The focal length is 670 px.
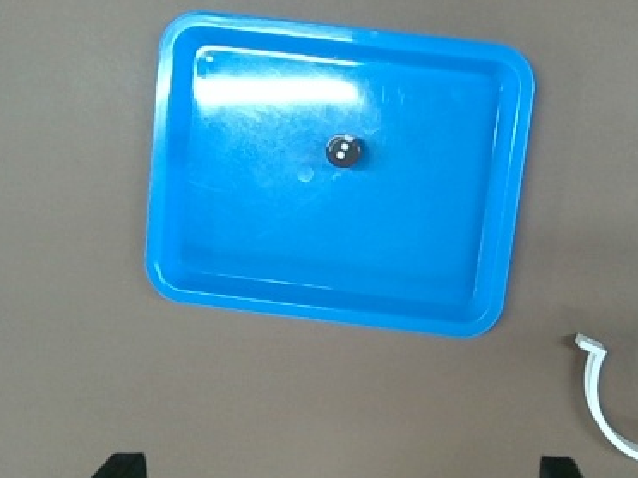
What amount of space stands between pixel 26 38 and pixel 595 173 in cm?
54.3

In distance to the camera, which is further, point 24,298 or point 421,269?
point 24,298

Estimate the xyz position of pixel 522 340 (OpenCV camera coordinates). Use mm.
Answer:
(195, 97, 622)

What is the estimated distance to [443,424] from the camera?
25.32 inches

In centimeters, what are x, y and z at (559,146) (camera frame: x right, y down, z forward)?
(22.1, -8.5, 59.3)

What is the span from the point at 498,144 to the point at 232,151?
0.246 m

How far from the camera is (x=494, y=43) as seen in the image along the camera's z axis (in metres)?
0.563

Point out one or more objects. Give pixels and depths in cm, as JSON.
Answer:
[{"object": "tray", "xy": [192, 261], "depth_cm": 65.3}]

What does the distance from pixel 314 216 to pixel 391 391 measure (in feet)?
0.612

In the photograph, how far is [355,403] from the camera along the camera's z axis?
25.67 inches

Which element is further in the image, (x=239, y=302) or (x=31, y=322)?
(x=31, y=322)

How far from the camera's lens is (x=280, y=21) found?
583 millimetres

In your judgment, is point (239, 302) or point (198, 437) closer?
point (239, 302)

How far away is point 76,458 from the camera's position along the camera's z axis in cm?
69.9

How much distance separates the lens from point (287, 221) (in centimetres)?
63.6

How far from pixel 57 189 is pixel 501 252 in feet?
1.393

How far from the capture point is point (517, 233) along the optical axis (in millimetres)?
609

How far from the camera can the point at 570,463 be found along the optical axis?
139mm
